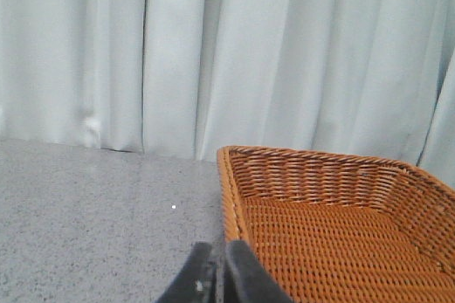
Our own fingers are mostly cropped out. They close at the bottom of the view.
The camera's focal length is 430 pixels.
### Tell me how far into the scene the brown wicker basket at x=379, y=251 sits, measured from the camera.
Approx. 41.7 centimeters

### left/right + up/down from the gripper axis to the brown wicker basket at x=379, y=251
15.8 centimeters right and 14.7 centimeters down

